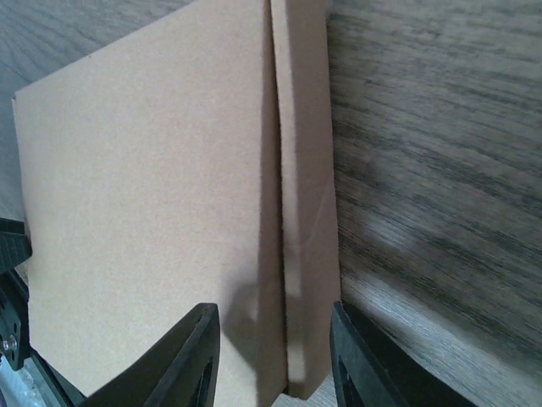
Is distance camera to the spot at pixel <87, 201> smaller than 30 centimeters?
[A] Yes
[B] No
A
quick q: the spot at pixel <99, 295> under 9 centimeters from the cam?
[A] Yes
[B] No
B
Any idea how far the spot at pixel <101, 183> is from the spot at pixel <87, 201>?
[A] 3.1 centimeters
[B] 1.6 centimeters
B
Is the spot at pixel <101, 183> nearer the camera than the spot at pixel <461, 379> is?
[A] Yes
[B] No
B
